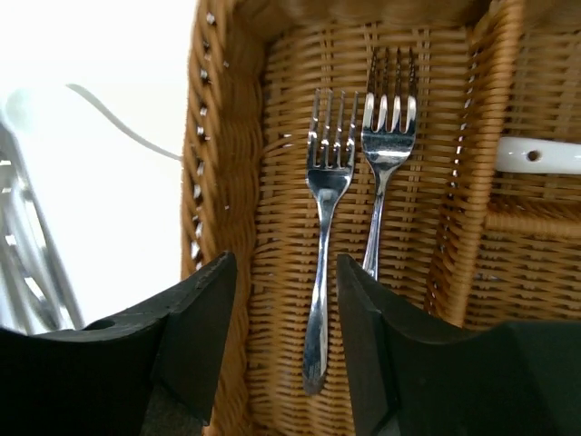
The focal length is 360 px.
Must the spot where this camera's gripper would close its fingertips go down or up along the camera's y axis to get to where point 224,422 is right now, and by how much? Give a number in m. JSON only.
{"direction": "down", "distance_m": 0.103}

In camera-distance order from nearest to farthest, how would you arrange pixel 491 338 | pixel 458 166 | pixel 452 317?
1. pixel 491 338
2. pixel 452 317
3. pixel 458 166

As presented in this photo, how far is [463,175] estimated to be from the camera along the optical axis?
16.5cm

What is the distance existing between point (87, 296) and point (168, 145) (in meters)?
0.131

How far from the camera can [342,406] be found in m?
0.237

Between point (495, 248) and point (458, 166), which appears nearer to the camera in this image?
point (458, 166)

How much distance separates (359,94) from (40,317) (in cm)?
28.3

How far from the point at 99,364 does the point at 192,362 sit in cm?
4.3

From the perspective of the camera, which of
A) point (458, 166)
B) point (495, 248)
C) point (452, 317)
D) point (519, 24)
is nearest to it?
point (519, 24)

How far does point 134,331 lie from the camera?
6.7 centimetres

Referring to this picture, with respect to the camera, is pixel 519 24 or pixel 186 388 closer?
pixel 186 388

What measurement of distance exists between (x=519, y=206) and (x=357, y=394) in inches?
5.24

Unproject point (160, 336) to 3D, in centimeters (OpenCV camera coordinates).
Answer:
(-2.7, 2.4, 7.0)

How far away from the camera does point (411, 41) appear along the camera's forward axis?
18.3cm

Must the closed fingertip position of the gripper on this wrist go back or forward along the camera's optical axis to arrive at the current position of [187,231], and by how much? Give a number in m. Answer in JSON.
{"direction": "forward", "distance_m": 0.019}

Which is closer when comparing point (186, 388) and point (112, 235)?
point (186, 388)

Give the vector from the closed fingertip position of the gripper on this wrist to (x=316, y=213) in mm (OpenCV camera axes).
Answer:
(16, -20, 61)

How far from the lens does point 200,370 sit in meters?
0.097

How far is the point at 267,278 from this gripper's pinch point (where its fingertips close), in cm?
7.8

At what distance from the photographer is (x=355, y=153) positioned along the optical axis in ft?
0.648

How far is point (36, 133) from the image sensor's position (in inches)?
8.69

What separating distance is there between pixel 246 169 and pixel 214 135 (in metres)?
0.036

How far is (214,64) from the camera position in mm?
149

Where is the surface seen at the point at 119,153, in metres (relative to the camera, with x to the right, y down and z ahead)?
(-0.115, -0.039, 0.228)

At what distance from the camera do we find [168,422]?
0.077 metres

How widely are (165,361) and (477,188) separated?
0.130m

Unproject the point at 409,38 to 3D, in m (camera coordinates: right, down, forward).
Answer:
(0.057, -0.091, 0.182)
